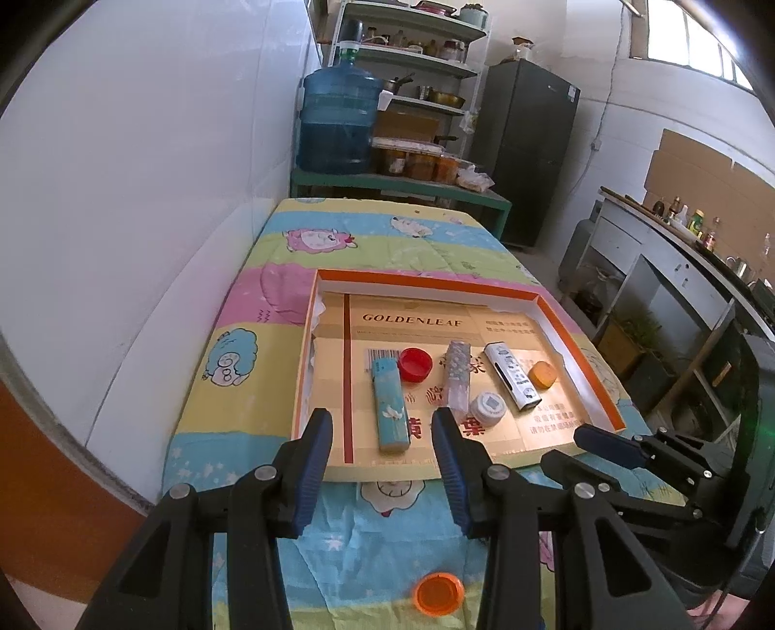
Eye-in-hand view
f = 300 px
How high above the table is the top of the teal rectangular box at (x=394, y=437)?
It reaches 0.016 m.
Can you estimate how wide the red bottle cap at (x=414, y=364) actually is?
It measures about 0.032 m.
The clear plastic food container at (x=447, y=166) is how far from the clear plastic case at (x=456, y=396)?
Best guess: 1.018 m.
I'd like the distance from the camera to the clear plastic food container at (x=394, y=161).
Estimated at 0.915 m.
